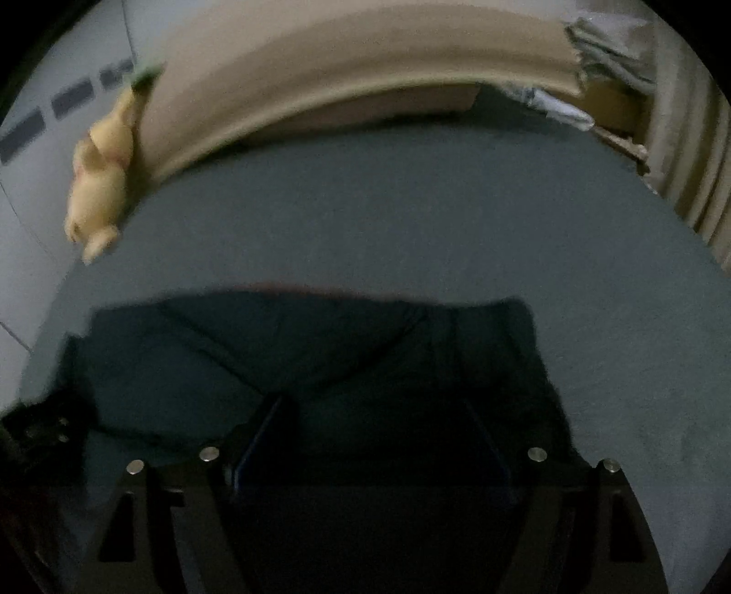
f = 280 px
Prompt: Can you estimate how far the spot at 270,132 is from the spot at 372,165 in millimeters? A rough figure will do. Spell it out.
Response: Two hundred fifty-eight millimetres

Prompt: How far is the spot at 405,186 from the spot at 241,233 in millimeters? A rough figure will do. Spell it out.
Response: One hundred eighty-seven millimetres

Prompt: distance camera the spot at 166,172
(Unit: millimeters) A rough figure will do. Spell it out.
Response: Four hundred thirty-four millimetres

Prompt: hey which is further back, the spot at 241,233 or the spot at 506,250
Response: The spot at 241,233

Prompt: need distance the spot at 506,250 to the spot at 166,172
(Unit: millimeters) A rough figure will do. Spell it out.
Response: Six hundred fifty-eight millimetres

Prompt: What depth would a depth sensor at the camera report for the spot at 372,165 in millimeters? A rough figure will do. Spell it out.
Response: Three hundred twenty-five millimetres

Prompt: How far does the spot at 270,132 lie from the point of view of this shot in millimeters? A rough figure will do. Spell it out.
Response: Four hundred eighteen millimetres

